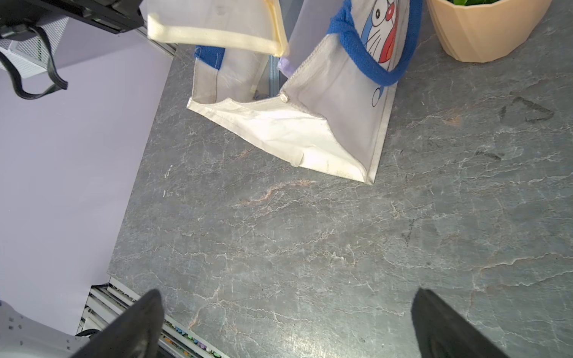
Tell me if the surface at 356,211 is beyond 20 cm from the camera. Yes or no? yes
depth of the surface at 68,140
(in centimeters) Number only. 65.0
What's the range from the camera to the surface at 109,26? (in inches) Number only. 5.9
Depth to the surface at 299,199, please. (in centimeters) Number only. 44.8
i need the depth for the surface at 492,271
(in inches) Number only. 11.7
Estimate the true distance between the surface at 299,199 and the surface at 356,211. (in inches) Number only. 3.9
